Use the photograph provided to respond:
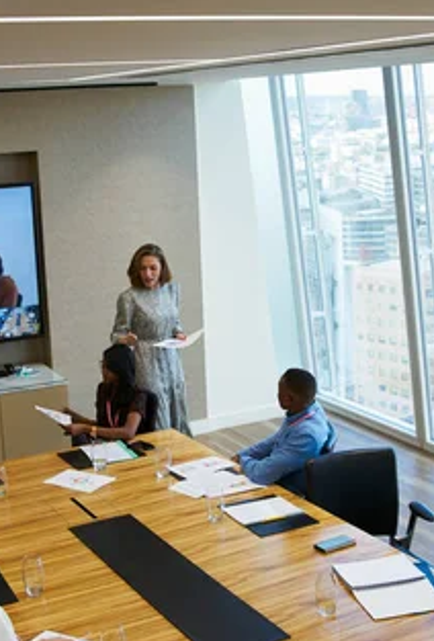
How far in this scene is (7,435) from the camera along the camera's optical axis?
728cm

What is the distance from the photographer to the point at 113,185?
7762 mm

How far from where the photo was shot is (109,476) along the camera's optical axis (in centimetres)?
516

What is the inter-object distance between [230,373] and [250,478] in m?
3.66

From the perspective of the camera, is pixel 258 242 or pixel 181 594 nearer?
pixel 181 594

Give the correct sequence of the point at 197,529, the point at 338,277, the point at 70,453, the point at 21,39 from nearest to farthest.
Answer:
the point at 21,39 → the point at 197,529 → the point at 70,453 → the point at 338,277

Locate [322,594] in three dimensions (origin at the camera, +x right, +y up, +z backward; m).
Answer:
(0.35, -0.91, -3.60)

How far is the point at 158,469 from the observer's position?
5.09 meters

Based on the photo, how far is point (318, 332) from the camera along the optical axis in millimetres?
9627

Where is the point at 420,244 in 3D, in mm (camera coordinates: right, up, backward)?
(1557, 581, -7985)

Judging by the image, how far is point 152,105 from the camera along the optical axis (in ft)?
25.6

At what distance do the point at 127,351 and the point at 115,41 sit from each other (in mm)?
2803

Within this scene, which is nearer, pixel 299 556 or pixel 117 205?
pixel 299 556

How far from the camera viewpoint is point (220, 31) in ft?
10.3

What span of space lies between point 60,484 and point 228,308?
3770 millimetres

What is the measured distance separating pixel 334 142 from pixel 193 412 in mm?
2555

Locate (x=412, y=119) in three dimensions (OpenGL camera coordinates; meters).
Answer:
(1.47, 1.50, -7.76)

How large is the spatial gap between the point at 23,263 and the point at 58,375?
2.78ft

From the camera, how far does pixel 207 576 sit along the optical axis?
13.1ft

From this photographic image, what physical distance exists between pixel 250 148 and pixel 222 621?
6274 mm

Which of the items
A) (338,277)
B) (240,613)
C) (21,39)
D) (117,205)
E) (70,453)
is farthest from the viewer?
(338,277)

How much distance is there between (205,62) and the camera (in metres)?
5.20
